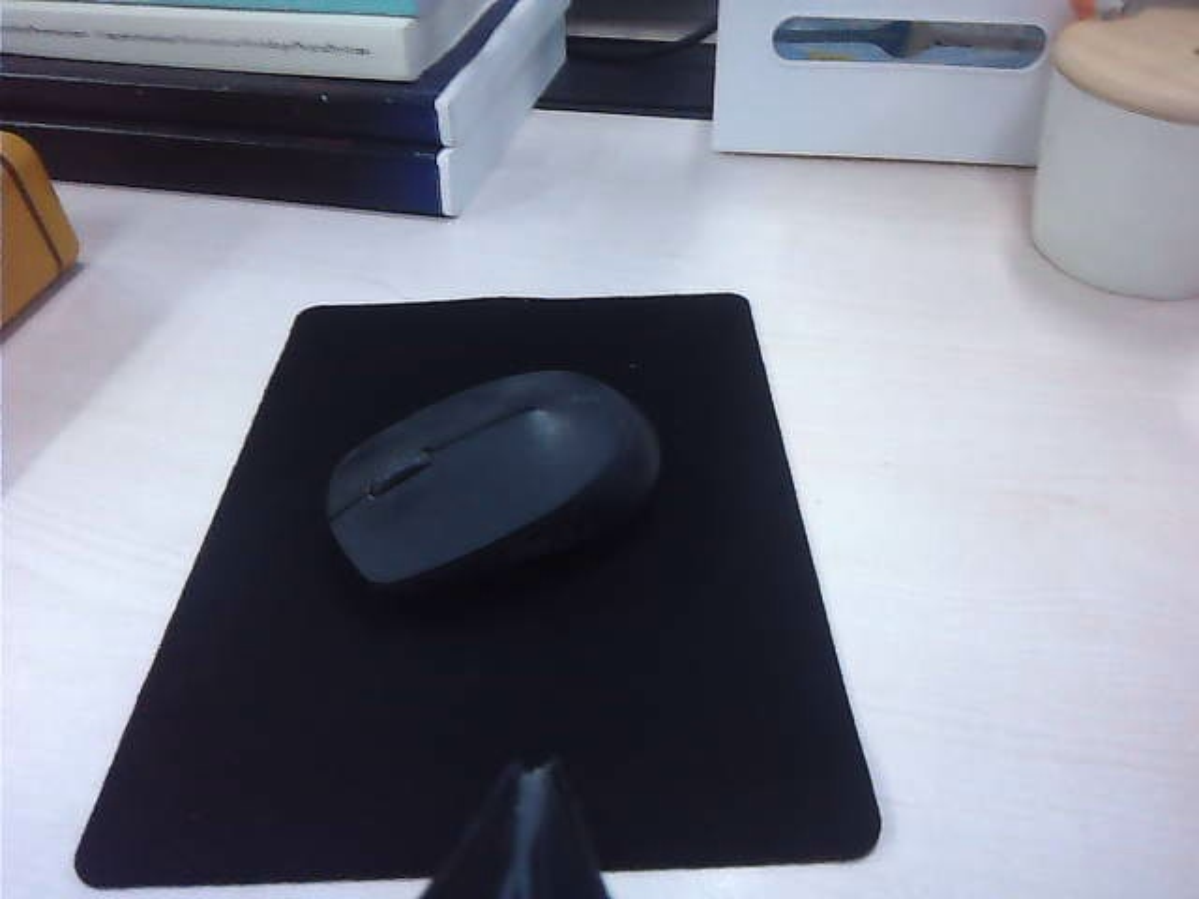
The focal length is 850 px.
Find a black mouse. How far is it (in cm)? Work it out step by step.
Location: (521, 467)
Endpoints: (331, 522), (653, 429)
Size in the image = √((653 − 331)² + (522 − 429)²) = 335 px
Physical size ≈ 9.7 cm
Distance from the camera = focal length × physical size ÷ size in the image = 850 × 9.7 ÷ 335 = 24.6 cm
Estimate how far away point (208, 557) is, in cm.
25.6
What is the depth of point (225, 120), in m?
0.406
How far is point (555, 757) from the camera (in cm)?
20.7
